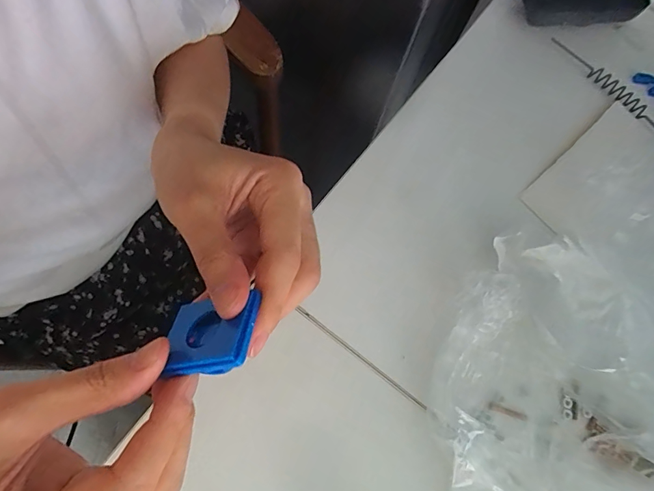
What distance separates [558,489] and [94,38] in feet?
1.264

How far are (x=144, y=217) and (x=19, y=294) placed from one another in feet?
0.407

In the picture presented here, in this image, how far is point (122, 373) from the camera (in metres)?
0.152

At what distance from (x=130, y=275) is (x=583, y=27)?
0.479 metres

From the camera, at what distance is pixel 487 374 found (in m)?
0.274

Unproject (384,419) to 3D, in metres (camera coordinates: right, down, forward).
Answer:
(0.038, 0.114, 0.264)

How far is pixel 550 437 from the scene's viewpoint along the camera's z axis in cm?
26.9

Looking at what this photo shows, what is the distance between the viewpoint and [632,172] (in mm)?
286

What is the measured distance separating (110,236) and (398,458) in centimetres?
27.5

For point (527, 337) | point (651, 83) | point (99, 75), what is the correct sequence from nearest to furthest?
point (99, 75) < point (527, 337) < point (651, 83)

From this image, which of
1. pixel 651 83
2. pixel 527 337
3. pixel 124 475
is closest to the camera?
pixel 124 475

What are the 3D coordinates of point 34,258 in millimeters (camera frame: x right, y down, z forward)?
(-202, 9, 275)

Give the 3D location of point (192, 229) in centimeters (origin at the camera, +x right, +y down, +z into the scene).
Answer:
(-5.8, -0.7, 17.4)

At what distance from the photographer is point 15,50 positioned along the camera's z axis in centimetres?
19.8

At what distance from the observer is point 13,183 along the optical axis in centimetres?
23.3

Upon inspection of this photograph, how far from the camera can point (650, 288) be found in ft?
0.953

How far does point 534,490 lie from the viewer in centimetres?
24.8

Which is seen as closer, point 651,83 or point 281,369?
point 281,369

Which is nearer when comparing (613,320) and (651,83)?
(613,320)

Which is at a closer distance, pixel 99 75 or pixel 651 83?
pixel 99 75

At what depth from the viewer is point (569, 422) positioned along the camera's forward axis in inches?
10.83

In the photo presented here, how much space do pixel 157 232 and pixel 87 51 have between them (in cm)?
20.9

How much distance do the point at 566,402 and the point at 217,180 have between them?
27.0 cm
